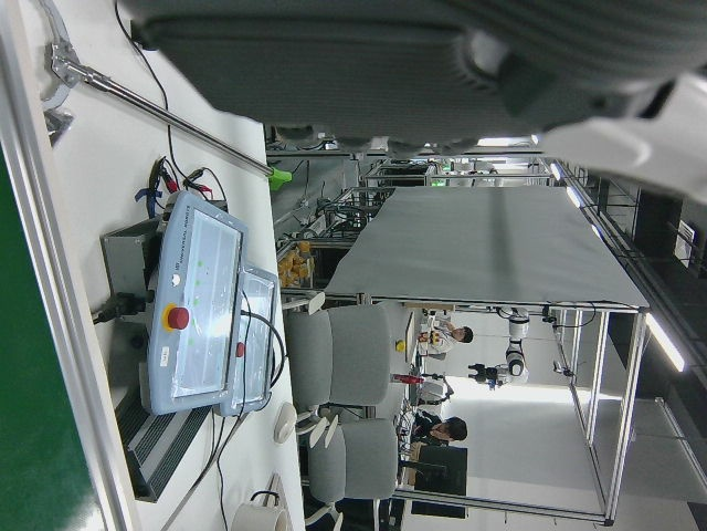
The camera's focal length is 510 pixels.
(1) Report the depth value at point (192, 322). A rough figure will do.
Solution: 0.71 m
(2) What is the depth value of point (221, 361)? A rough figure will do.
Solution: 0.80 m
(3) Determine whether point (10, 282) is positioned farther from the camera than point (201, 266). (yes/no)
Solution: no
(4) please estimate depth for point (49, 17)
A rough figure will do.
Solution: 0.59 m
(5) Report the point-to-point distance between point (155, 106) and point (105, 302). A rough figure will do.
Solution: 0.31 m
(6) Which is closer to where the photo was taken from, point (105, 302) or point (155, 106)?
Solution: point (105, 302)
